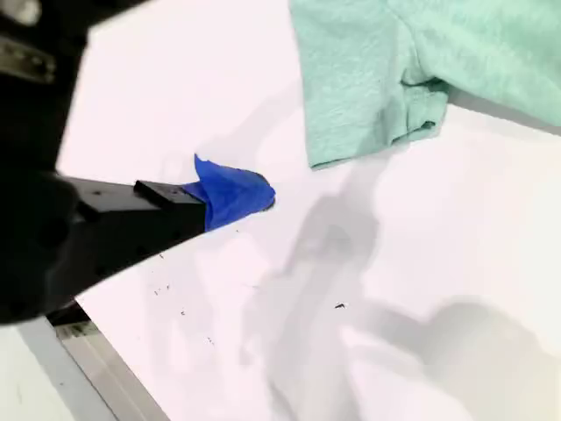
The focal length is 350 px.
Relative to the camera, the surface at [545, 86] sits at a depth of 10.8 centimeters.
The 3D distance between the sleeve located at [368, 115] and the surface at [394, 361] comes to 10.2 centimeters.
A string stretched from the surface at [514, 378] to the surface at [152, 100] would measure 24.9 centimeters.
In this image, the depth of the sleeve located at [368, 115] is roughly 14.7 centimeters.
